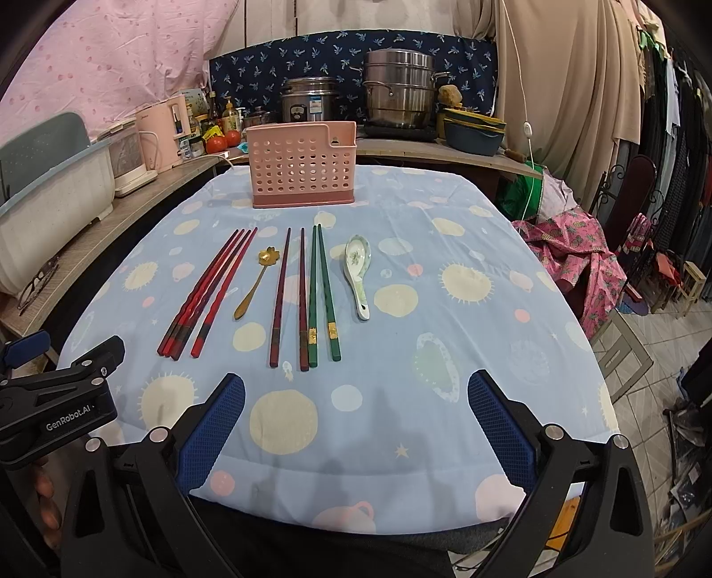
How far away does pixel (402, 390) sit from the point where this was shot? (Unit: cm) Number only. 21.1
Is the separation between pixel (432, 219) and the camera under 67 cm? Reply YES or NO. YES
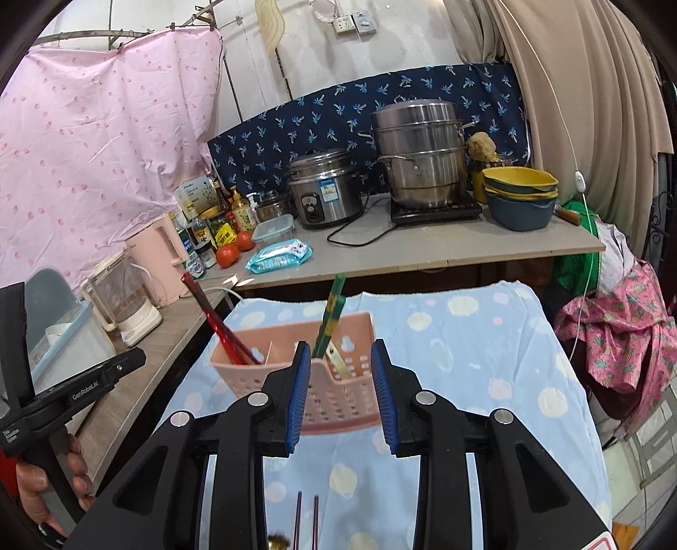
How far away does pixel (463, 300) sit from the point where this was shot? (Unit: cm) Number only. 47.2
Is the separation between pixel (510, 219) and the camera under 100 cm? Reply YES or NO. YES
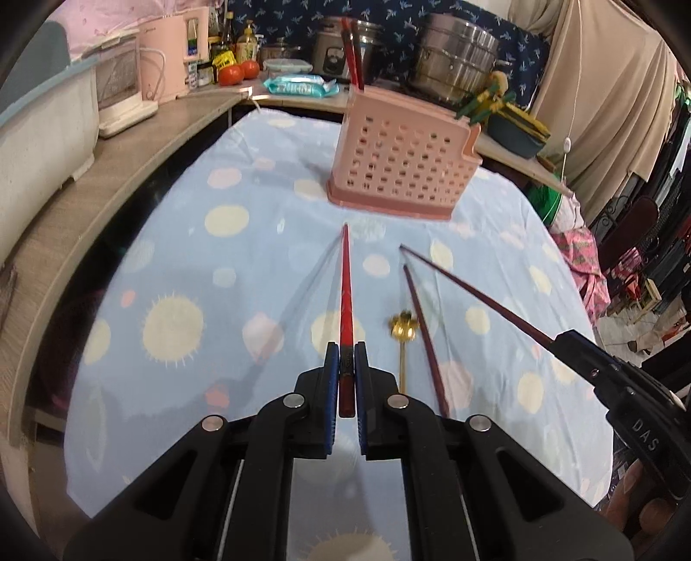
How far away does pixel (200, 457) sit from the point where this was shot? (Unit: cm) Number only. 4.7
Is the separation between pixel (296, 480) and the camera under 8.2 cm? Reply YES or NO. NO
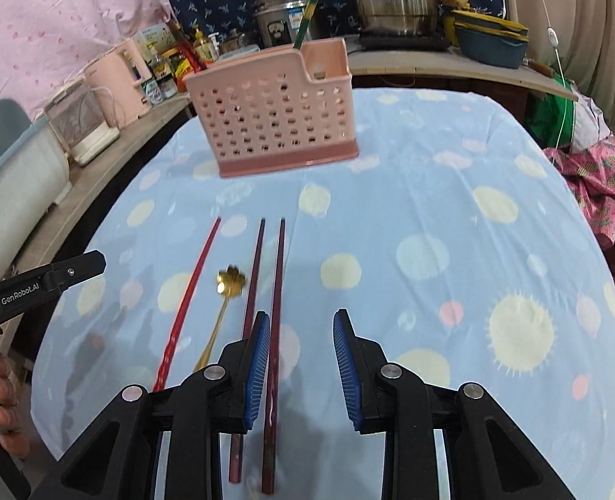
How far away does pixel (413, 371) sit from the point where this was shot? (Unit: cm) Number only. 16.4
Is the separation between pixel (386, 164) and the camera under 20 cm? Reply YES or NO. NO
